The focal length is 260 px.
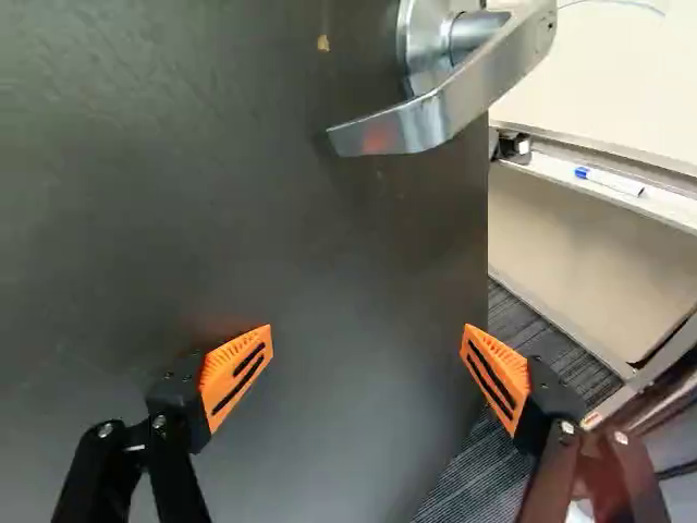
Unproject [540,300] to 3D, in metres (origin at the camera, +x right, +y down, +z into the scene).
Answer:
(0.679, 0.101, 0.949)

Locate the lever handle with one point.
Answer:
[436, 114]

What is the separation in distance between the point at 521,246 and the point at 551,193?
0.250m

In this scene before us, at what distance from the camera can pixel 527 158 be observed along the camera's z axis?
595 mm

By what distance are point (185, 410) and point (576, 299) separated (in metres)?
1.046

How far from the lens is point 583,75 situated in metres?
0.441

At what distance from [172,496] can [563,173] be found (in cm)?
71.6

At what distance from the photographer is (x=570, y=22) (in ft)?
1.353

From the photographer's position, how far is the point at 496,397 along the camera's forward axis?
0.138m

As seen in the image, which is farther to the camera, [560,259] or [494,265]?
[494,265]

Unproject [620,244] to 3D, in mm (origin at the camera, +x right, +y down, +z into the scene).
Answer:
(653, -70, 626)

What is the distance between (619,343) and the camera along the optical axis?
0.738m

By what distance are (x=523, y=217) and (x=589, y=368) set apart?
20.79 inches

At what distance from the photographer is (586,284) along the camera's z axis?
0.761 metres

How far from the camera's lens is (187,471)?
8.4 cm

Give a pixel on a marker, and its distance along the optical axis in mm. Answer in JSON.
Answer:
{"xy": [612, 181], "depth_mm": 461}

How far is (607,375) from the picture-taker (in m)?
0.781

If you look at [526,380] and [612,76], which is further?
[612,76]

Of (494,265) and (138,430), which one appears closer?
(138,430)
